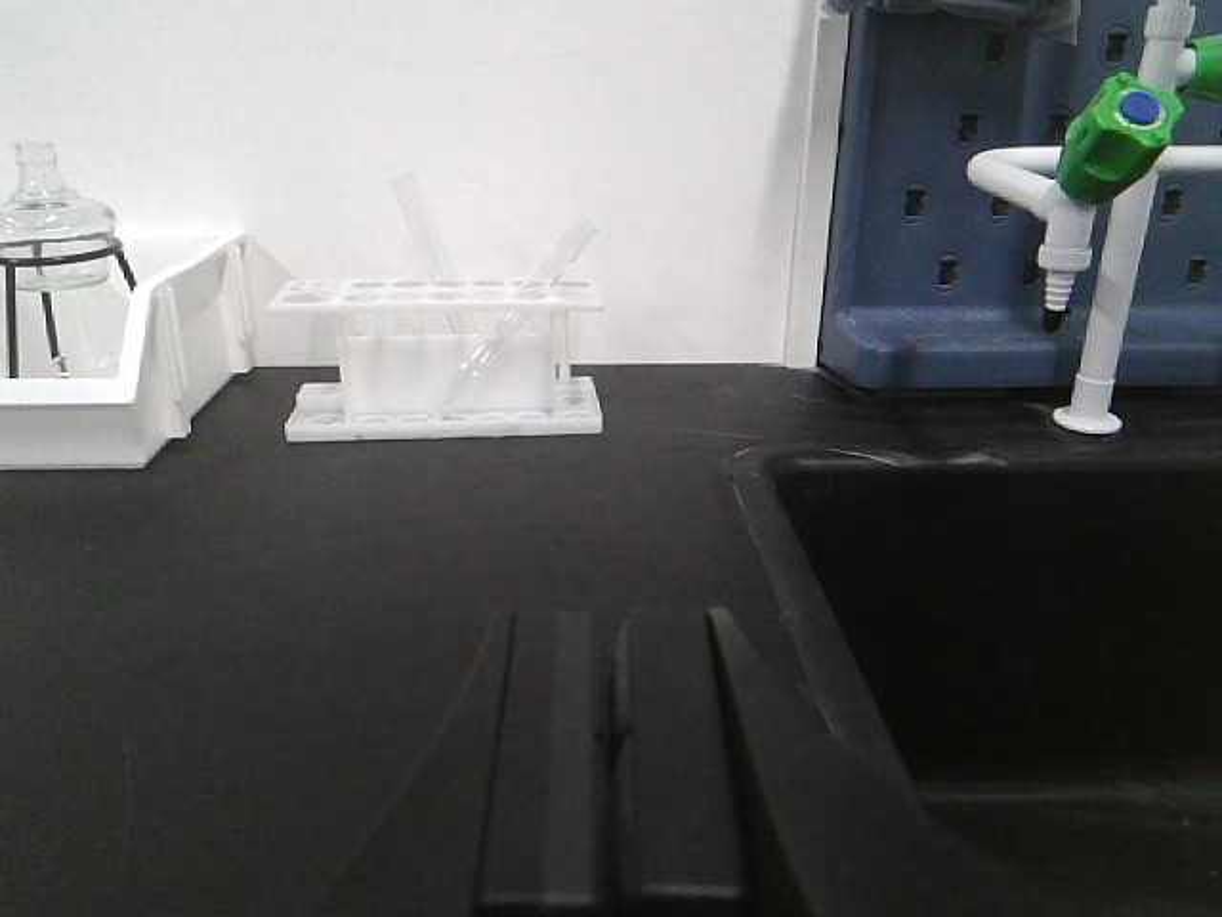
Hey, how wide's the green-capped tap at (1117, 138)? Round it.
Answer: 4 cm.
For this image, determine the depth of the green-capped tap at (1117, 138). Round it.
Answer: 42 cm.
